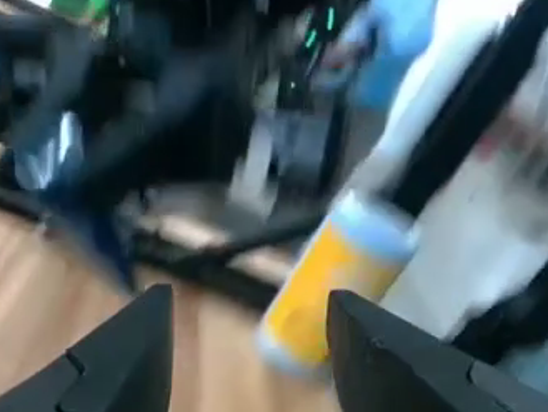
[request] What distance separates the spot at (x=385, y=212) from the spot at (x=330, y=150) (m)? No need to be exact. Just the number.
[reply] 0.51
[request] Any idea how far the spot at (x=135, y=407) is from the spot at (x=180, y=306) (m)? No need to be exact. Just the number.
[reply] 0.65
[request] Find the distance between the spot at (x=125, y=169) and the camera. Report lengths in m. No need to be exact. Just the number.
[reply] 0.20
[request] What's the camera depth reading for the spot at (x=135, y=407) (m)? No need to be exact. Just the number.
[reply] 0.07
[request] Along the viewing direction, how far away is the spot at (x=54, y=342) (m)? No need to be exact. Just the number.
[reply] 0.53
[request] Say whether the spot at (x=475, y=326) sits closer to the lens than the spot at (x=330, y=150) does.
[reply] No.
